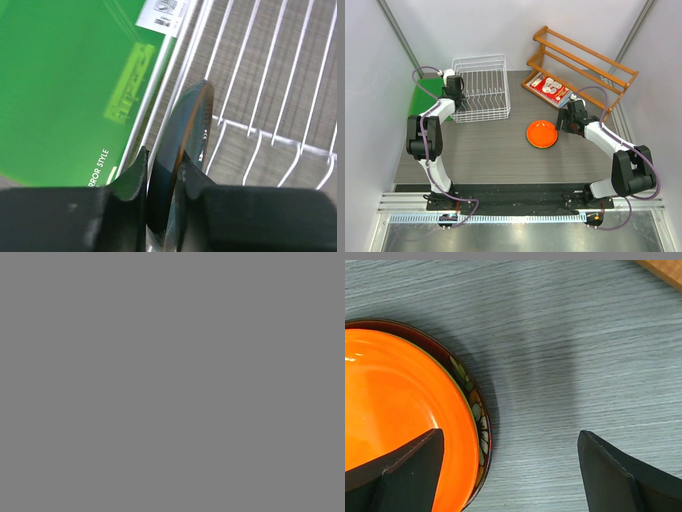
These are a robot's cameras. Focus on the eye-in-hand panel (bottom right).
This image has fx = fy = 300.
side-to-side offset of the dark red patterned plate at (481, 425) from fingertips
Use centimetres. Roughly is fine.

2 centimetres to the left.

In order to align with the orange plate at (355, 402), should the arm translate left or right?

Left.

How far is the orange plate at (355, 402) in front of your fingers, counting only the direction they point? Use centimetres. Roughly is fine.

5 centimetres.

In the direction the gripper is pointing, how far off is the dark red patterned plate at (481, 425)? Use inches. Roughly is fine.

1 inch.

